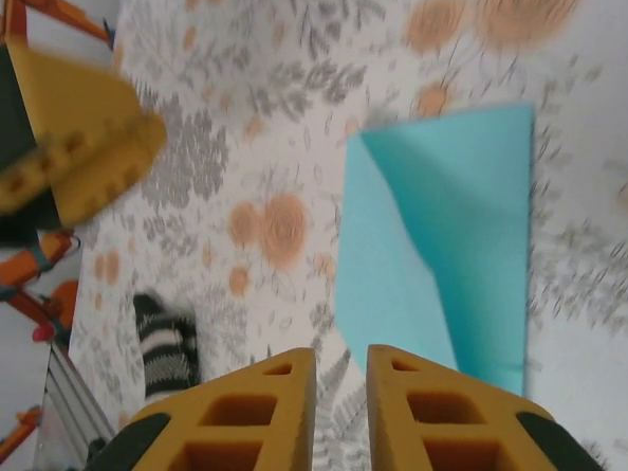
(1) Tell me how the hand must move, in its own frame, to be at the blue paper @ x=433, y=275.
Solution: right: 41 mm, down: 33 mm, forward: 85 mm
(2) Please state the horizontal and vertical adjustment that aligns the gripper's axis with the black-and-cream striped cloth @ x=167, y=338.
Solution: left: 131 mm, down: 150 mm
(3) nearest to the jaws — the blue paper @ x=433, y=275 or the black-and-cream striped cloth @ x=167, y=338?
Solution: the blue paper
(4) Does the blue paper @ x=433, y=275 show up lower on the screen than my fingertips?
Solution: no
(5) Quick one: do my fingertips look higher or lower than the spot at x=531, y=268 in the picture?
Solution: lower
